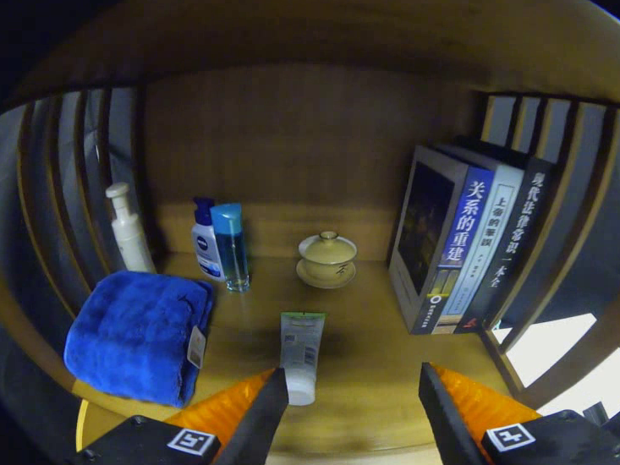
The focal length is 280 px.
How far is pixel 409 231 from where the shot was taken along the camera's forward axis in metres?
0.366

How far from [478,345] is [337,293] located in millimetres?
225

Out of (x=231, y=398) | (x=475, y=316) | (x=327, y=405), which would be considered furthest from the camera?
(x=475, y=316)

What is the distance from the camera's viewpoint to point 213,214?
13.35 inches

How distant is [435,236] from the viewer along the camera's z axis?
11.16 inches

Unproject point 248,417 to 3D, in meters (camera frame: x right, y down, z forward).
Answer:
(-0.029, 0.083, 0.086)

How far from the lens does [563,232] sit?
187 mm

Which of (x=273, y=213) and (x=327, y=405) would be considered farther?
(x=273, y=213)

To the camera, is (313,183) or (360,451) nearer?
(360,451)

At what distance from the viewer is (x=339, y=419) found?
212mm

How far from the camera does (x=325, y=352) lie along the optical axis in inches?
11.79

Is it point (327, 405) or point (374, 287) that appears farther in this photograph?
point (374, 287)

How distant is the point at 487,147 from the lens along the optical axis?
26.9 cm

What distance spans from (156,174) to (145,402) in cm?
39.8

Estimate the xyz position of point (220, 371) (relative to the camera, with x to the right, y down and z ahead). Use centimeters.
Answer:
(-11.0, 17.5, 26.7)

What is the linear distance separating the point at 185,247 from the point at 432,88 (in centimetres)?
53.2

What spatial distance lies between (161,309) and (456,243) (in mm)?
332

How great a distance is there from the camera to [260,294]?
0.404 metres

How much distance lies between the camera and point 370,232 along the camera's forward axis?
46.8 cm

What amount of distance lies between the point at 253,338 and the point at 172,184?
1.056 feet

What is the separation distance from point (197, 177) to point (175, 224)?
0.383 ft

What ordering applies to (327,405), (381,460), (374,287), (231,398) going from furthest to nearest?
(374,287) → (327,405) → (381,460) → (231,398)

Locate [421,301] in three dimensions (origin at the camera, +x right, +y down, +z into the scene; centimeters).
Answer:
(13.1, 9.3, 30.0)
